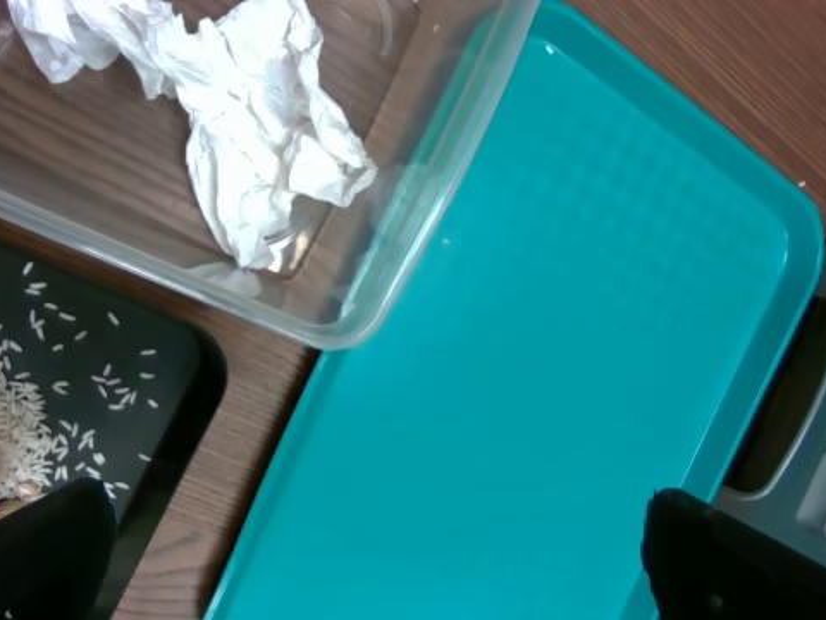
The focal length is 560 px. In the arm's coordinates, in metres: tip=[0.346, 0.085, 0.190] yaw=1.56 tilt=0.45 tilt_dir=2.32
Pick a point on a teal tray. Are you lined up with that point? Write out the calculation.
Teal tray: at (548, 393)
Going straight down, the gripper lands at: (248, 321)
Offset right in the image ≈ 0.180 m
Offset up in the image ≈ -0.054 m
Image right, in the arm's axes = (cos(yaw), sin(yaw)) = (cos(1.56), sin(1.56)) = (0.011, 1.000)
Image up, in the arm's axes = (-sin(yaw), cos(yaw)) = (-1.000, 0.011)
Move = offset right · image right + offset up · image up = 0.180 · (0.011, 1.000) + (-0.054) · (-1.000, 0.011) = (0.056, 0.179) m
Goal = tip + move = (0.346, 0.085) + (0.056, 0.179) = (0.402, 0.264) m
Distance to move = √(0.056² + 0.179²) = 0.188 m
Lined up (within 0.02 m)? 0.188 ≥ 0.02, so no
